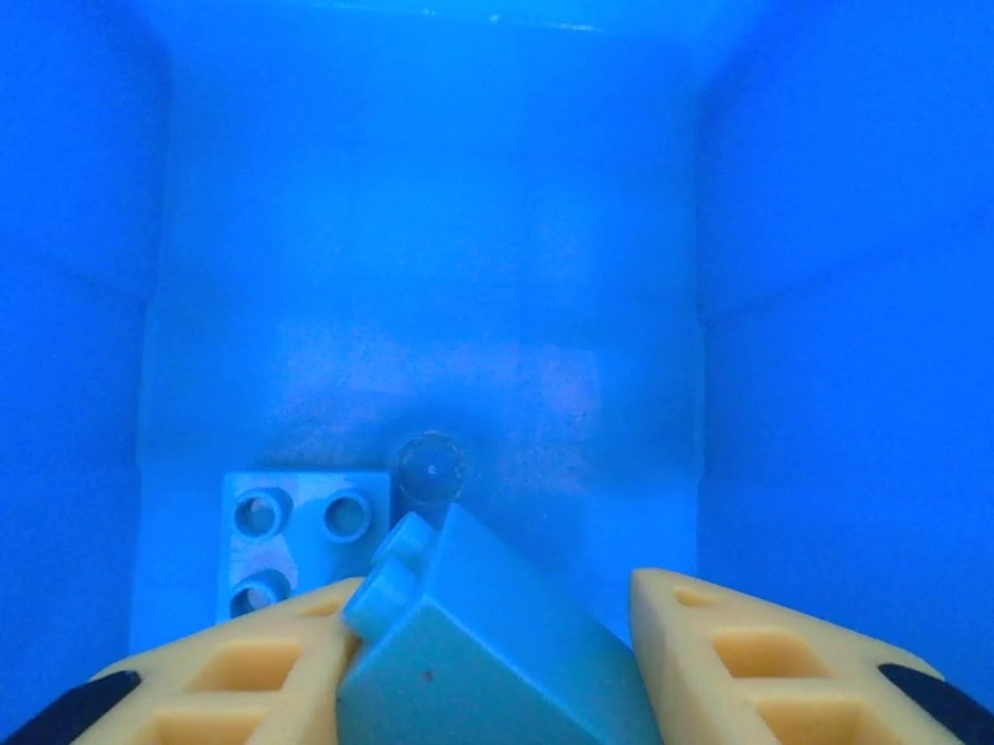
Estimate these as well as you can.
In camera coordinates, the tilted light blue brick at x=497, y=660 has a depth of six centimetres.
